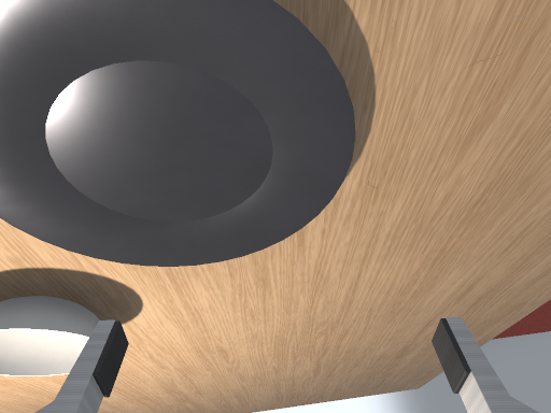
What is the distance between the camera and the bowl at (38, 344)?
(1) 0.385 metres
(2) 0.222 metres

1

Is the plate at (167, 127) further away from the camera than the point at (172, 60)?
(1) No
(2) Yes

2

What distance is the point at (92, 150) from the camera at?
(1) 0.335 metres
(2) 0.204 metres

2

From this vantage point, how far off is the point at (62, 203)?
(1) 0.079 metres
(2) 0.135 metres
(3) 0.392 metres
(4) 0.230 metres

4

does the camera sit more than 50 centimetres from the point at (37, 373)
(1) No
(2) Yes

1

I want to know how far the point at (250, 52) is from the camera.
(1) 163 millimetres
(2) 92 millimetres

1

